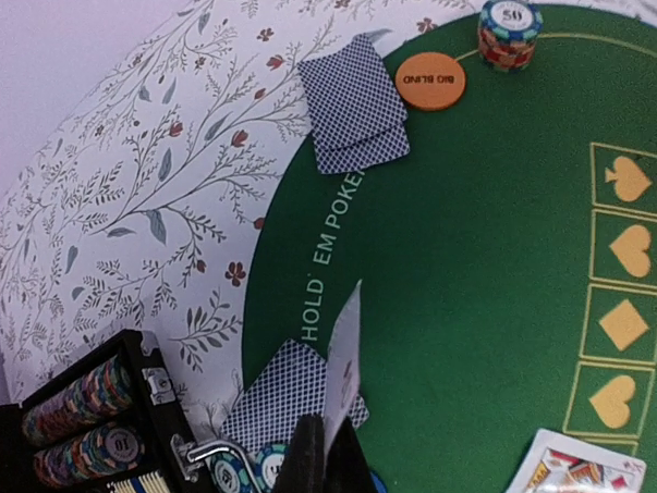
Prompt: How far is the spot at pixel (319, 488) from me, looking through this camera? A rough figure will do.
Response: 62 mm

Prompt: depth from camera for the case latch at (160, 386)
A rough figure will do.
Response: 226 mm

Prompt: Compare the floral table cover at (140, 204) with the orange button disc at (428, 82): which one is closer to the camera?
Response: the orange button disc

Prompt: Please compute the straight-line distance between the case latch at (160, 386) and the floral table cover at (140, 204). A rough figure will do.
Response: 159 mm

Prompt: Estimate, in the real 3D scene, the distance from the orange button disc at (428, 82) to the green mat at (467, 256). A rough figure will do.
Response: 120 mm

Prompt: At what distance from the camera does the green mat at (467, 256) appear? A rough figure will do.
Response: 205 mm

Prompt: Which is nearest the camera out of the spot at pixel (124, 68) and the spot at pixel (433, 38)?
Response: the spot at pixel (433, 38)

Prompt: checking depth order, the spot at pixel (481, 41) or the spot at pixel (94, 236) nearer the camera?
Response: the spot at pixel (481, 41)

